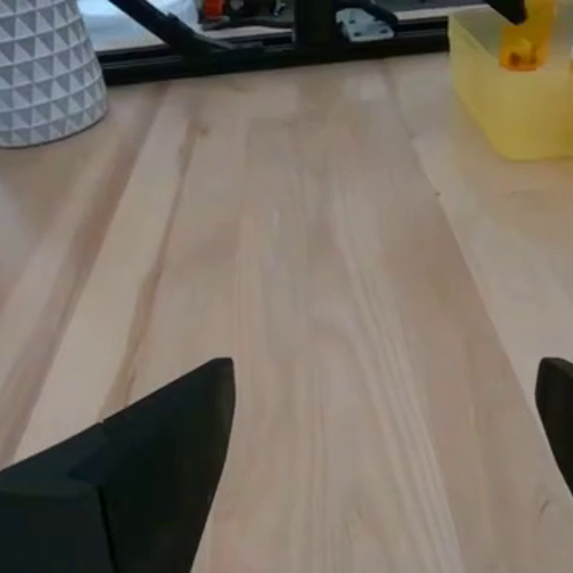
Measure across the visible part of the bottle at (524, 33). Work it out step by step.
True span ≈ 4.0 cm
Edges: (500, 28), (550, 39)
Apparent span = sqrt((550 - 500)^2 + (39 - 28)^2) = 51 px
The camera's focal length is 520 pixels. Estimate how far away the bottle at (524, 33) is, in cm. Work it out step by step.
Depth = focal length * true span / apparent span = 520 * 4.0 / 51 = 40.8 cm
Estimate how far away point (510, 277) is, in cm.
29.8
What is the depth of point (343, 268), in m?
0.32
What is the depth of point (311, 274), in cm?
31.3
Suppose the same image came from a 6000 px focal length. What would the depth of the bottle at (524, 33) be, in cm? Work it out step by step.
Depth = focal length * true span / apparent span = 6000 * 4.0 / 51 = 470.6 cm
